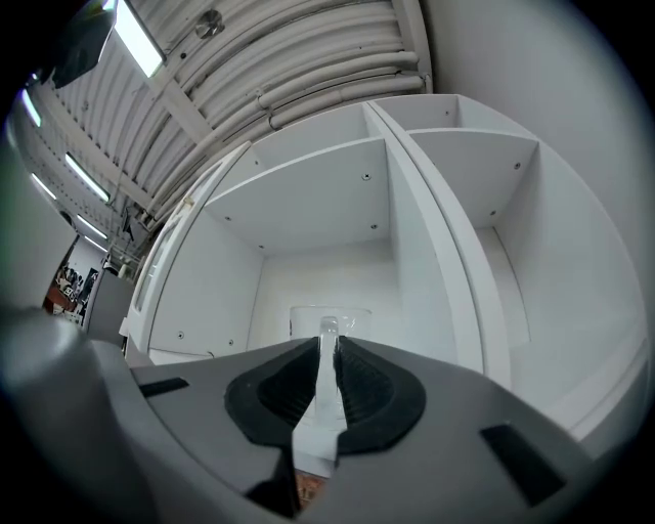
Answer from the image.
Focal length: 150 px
Q: Need depth of the point at (418,316) from the camera. Report lengths in cm. Leave out the unit.
A: 15.3
Q: Is the point at (271,365) or is the white shelf at (307,216) the farther one from the camera?
A: white shelf at (307,216)
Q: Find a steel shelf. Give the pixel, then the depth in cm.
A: Steel shelf not visible
